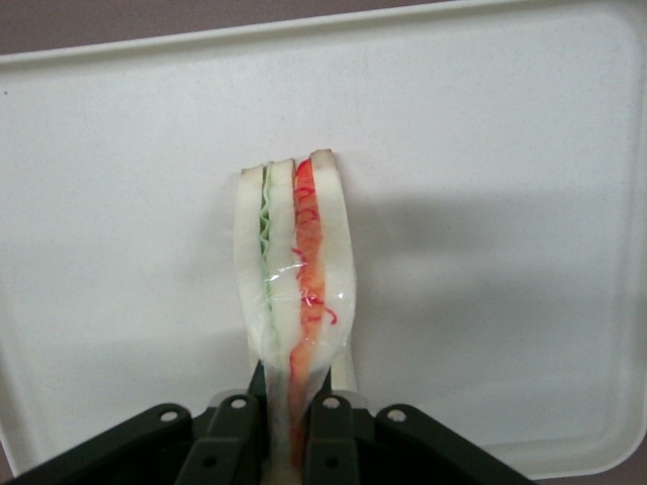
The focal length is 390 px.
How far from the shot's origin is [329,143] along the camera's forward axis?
0.652ft

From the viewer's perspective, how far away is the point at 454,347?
0.226 m

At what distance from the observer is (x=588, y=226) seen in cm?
20.9

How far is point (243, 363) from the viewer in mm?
228

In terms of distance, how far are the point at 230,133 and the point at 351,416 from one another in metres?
0.147

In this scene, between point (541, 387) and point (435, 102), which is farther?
point (541, 387)

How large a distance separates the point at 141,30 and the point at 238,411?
0.181 meters

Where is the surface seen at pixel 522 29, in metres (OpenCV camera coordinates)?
(0.093, -0.104, 0.186)

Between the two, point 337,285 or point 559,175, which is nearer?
point 337,285

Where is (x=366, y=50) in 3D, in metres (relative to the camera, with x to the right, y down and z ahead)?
(0.019, -0.095, 0.188)

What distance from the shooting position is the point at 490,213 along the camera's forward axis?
20.7cm

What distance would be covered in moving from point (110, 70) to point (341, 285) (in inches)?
6.17

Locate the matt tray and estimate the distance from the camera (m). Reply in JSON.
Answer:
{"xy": [485, 121], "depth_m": 0.196}

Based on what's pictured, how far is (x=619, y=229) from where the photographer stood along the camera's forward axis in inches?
8.23

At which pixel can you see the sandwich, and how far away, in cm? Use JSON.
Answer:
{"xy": [295, 274], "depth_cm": 14.3}

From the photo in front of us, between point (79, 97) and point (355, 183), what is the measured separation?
5.65 inches

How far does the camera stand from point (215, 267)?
21.4 centimetres

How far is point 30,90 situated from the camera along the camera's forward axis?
0.628 ft

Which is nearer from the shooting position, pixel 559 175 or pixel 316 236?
pixel 316 236
